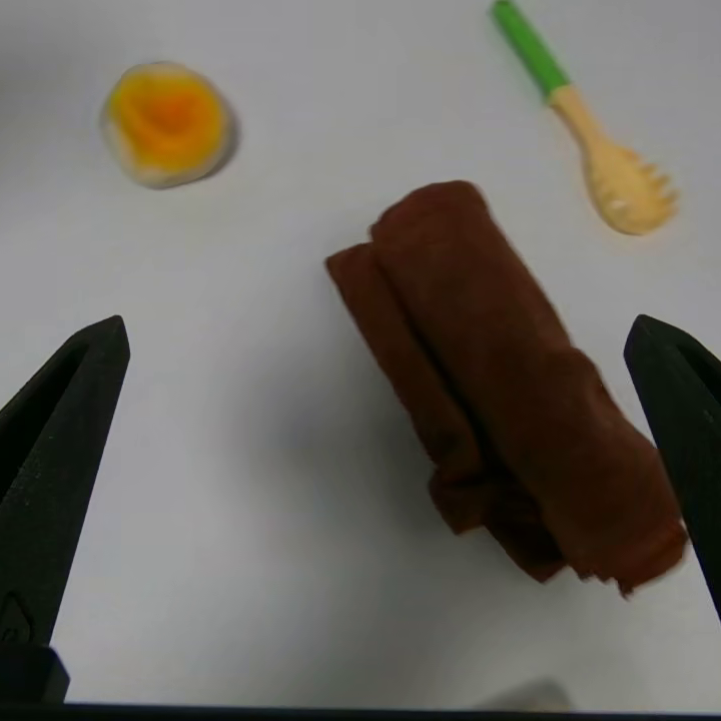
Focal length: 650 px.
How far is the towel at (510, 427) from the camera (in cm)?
28.7
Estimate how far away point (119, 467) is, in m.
0.29
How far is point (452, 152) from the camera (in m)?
0.39
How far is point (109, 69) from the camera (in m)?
0.37
